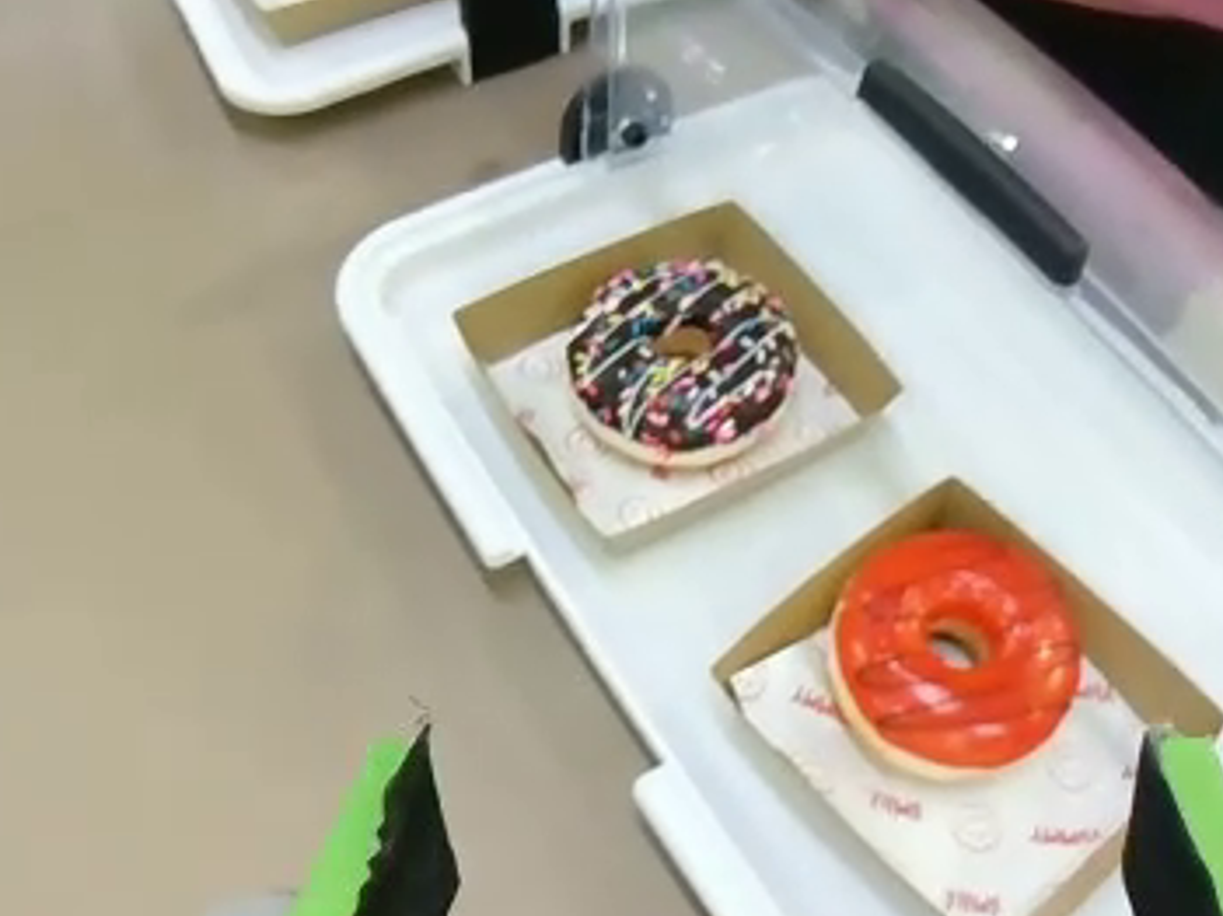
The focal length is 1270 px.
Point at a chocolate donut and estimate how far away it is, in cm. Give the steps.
Pixel: (683, 351)
Edge pixels: (585, 311), (775, 415)
Apparent size = √((775 − 585)² + (415 − 311)²) = 217 px
Real size ≈ 9.0 cm
Distance = focal length × real size / apparent size = 1270 × 9.0 / 217 = 52.7 cm
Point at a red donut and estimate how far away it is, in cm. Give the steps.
Pixel: (962, 596)
Edge pixels: (833, 655), (1081, 655)
Apparent size = 1081 − 833 = 248 px
Real size ≈ 8.9 cm
Distance = focal length × real size / apparent size = 1270 × 8.9 / 248 = 45.6 cm
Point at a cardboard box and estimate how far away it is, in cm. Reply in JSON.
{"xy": [536, 309], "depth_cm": 53.1}
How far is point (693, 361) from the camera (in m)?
0.509
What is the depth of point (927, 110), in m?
0.359
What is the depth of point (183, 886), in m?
0.393
